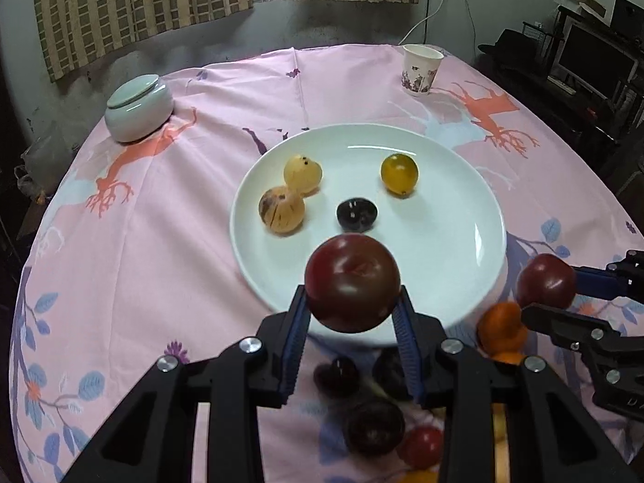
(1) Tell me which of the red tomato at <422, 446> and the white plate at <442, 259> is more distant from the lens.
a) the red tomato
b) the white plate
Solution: b
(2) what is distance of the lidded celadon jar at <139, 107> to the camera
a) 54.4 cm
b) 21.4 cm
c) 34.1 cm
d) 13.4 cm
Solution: c
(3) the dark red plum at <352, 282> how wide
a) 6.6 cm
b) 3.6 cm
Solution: b
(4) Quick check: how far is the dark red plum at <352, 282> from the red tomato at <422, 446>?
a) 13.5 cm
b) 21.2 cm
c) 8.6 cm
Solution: a
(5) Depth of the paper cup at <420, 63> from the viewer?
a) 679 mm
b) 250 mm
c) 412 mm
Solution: c
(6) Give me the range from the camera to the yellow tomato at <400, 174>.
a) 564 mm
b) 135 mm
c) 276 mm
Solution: c
